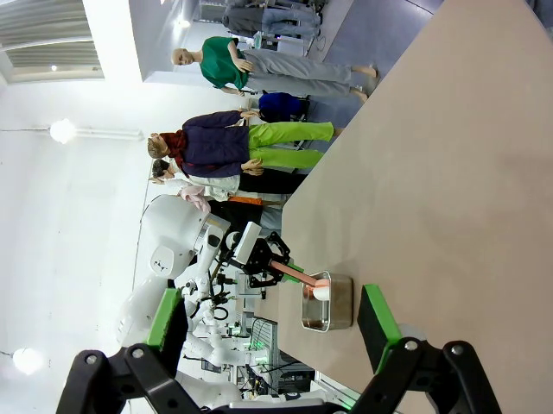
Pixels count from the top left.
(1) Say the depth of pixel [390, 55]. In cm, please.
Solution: 204.7 cm.
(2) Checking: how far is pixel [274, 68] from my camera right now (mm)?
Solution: 2243 mm.
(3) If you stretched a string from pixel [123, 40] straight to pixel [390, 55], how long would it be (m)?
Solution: 3.087 m.
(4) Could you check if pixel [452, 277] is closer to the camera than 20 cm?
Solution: No.
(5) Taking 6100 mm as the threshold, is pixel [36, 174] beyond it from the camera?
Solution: No.
